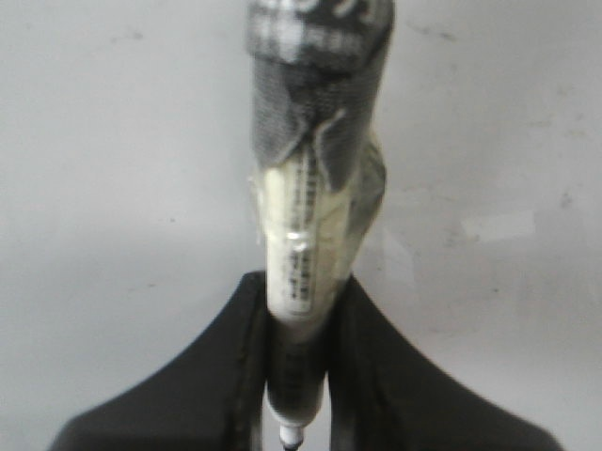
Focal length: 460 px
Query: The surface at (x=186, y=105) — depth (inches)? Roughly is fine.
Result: About 4 inches.
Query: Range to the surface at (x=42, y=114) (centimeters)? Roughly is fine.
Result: I'd estimate 10 centimeters.
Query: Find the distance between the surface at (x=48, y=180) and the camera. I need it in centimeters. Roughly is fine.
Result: The depth is 10 centimeters.
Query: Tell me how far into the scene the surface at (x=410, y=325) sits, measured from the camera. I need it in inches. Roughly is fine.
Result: 5 inches.
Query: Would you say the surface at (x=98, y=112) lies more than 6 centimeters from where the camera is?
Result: Yep.
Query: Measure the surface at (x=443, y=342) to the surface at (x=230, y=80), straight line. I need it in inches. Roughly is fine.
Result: About 4 inches.
